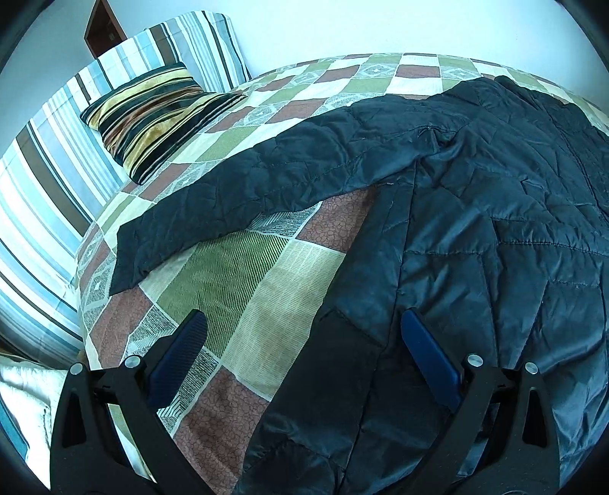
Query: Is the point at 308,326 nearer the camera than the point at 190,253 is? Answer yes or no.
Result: Yes
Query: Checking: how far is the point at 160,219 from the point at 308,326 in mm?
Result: 215 millimetres
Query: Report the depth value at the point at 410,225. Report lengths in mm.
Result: 130 millimetres
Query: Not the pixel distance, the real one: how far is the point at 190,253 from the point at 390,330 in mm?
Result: 190 millimetres
